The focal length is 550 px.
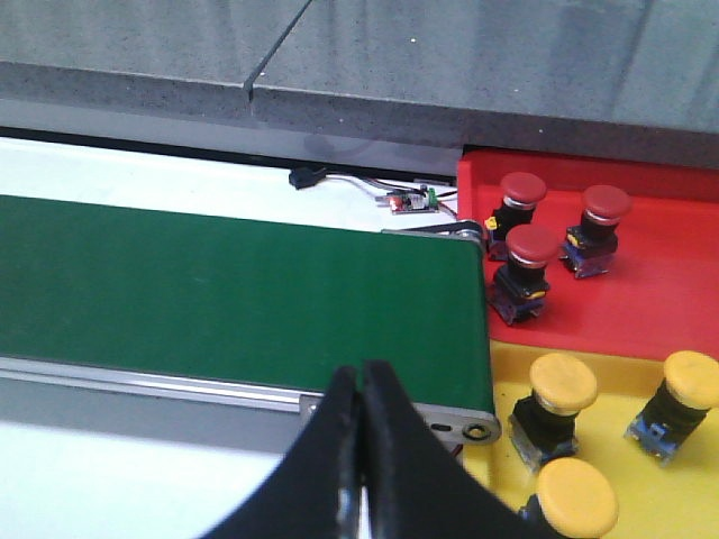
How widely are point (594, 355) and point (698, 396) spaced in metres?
0.078

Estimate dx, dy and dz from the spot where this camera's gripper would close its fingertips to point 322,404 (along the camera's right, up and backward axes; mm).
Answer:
(-9, 6, 20)

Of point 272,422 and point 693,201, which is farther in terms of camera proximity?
point 693,201

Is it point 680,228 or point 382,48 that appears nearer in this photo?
point 680,228

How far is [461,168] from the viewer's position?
0.560 m

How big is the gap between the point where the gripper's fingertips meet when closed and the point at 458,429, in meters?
0.214

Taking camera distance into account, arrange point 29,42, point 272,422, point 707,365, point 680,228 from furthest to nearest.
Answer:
point 29,42 → point 680,228 → point 272,422 → point 707,365

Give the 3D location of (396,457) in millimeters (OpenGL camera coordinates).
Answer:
(6, -29, -79)

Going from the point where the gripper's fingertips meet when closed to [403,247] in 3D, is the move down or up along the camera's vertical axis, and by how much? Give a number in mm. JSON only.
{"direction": "up", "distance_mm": 39}

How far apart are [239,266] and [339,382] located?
0.294m

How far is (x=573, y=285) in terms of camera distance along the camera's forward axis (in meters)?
0.477

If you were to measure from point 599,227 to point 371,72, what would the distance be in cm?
28.2

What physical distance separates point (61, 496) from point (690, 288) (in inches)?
19.62

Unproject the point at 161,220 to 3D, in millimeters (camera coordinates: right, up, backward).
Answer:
(-148, 27, -423)

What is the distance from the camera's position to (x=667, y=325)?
446 millimetres

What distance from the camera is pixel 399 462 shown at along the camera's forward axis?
78mm

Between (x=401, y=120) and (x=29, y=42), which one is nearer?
(x=401, y=120)

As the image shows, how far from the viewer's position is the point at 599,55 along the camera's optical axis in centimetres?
64.0

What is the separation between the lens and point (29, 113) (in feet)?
2.065

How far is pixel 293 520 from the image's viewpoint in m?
0.064

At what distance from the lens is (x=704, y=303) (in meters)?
0.463

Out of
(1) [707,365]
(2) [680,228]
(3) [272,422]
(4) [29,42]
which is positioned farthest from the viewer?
(4) [29,42]

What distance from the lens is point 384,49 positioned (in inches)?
24.74

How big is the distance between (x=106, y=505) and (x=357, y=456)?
312mm

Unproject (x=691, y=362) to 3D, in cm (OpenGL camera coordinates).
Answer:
(19.9, -6.3, -33.1)

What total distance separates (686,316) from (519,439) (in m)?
0.202

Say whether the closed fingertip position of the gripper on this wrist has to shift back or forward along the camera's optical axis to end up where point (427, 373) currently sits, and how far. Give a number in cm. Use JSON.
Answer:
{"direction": "forward", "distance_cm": 21.0}
